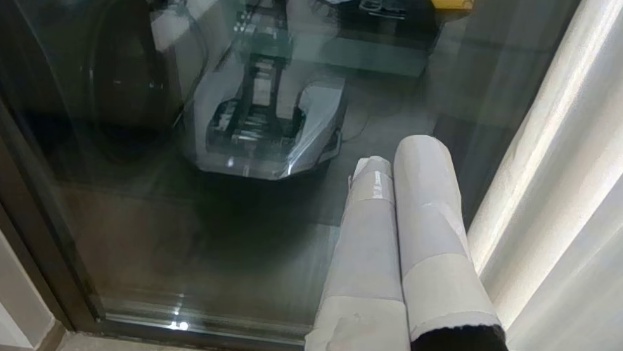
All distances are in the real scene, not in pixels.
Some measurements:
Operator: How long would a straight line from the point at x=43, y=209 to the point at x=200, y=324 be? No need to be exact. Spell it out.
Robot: Forty-two centimetres
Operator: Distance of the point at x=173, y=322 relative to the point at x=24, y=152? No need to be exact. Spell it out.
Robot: Fifty-one centimetres
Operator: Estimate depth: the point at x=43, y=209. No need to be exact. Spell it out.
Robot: Ninety-two centimetres
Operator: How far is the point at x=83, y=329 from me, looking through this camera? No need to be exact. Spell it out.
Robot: One hundred fourteen centimetres
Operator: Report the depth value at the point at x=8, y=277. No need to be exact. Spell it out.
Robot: One hundred two centimetres
